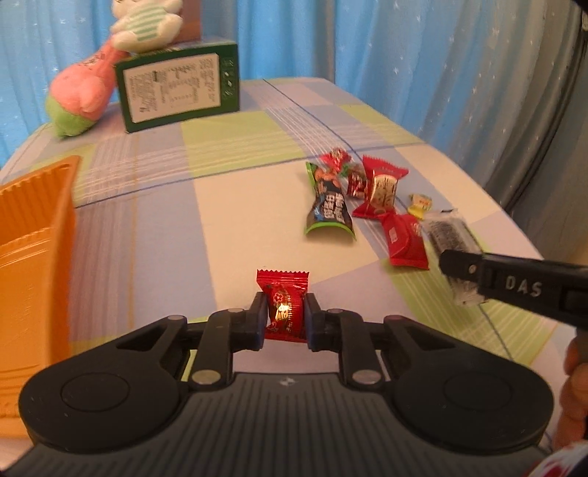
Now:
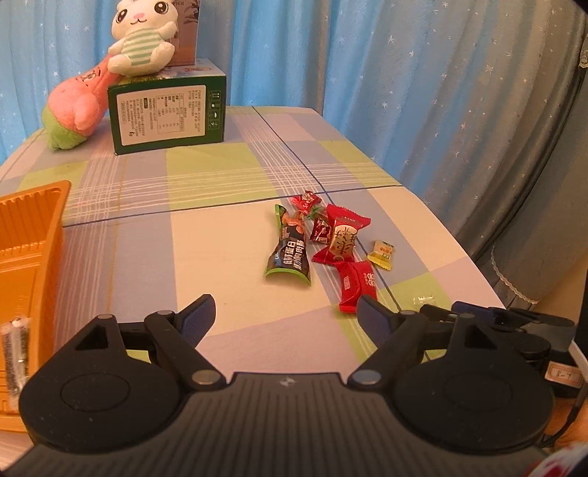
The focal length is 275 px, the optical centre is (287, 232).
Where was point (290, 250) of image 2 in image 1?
[330, 204]
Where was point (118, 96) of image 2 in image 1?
[126, 72]
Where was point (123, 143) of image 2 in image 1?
[134, 120]
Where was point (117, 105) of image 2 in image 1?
[125, 81]
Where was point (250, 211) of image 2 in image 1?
[279, 172]
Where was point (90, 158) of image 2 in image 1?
[100, 140]
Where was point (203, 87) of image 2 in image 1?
[215, 55]
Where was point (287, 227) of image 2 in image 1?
[323, 182]
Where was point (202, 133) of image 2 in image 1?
[217, 103]
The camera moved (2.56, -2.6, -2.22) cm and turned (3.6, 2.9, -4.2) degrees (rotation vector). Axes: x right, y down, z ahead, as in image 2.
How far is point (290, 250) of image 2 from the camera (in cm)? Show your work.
Same point in image 1: (330, 204)
Lens distortion: small
Without the rotation = (330, 204) rotated by (-3.6, -2.9, 4.2) degrees = (317, 224)
Parallax in x = 317 − 290 = 27 px
Pixels from centre = 317 − 287 = 30 px
Depth = (focal length × move right − pixels from centre × move ahead) ÷ parallax = (275 × 2.56 − 30 × (-2.22)) ÷ 27 = (704 − (-66.6)) ÷ 27 = 770.6 ÷ 27 = 28.5 cm
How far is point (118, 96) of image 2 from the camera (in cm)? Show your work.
Same point in image 1: (126, 72)
Lens distortion: too large to triangulate
Depth by eye ≈ 34.4 cm
